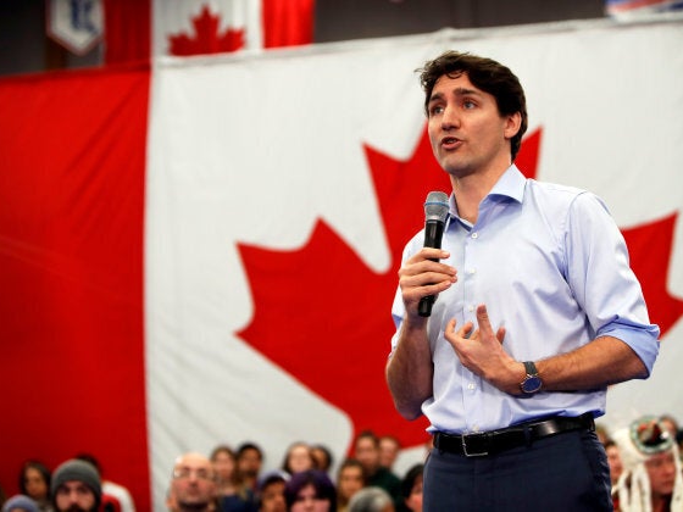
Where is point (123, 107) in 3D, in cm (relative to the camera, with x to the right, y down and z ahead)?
(-173, -118, 861)

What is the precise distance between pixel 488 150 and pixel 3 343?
7116mm

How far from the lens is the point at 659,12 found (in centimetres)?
825

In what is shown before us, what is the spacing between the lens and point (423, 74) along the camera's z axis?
2314 mm

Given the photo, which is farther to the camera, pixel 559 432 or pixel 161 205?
pixel 161 205

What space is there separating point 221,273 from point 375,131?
5.19ft

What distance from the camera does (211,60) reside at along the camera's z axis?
27.5 ft

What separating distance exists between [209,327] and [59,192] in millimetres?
1706

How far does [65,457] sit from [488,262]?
22.6 ft

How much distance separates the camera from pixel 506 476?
1994 millimetres

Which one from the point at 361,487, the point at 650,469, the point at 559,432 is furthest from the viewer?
the point at 361,487

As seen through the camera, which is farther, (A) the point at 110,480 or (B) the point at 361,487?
(A) the point at 110,480

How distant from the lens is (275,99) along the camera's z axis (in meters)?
8.24

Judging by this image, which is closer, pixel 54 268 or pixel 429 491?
pixel 429 491

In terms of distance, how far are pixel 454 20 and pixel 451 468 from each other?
8.03m

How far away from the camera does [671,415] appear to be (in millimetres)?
7260

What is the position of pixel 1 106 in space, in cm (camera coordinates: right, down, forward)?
(-278, -122, 889)

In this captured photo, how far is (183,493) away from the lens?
17.5 ft

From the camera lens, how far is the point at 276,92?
8.25 metres

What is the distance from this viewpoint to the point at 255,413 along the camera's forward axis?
26.3ft

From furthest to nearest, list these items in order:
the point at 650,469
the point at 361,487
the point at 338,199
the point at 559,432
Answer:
the point at 338,199 > the point at 361,487 > the point at 650,469 > the point at 559,432

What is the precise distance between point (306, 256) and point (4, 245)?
8.26 ft

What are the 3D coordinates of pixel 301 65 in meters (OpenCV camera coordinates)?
(-0.30, -1.45, 8.23)
